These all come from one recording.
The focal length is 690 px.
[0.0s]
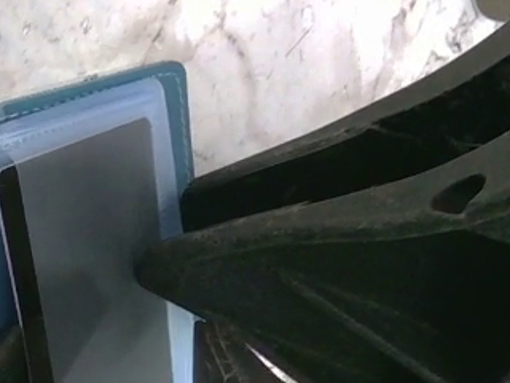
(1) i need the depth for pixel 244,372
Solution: 4.3 in
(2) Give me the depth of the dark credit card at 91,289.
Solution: 6.1 in
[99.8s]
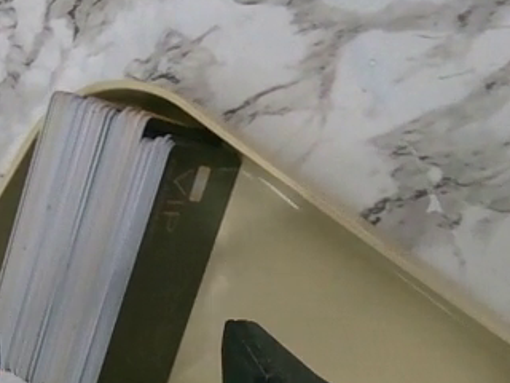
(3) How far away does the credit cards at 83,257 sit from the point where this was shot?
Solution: 7.5 in
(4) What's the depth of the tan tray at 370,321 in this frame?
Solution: 8.9 in
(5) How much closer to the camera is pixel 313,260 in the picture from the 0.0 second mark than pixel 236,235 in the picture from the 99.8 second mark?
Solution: 3.5 in
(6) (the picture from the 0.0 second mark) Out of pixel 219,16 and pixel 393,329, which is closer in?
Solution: Pixel 393,329
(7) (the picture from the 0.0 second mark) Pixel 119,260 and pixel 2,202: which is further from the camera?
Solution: Pixel 119,260
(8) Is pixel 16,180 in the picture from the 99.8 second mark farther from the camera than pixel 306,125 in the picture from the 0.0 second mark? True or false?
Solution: False
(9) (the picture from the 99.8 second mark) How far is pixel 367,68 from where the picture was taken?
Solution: 9.1 in
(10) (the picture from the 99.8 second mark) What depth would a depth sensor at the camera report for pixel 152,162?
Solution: 7.4 in
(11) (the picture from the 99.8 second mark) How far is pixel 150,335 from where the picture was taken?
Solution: 8.5 in
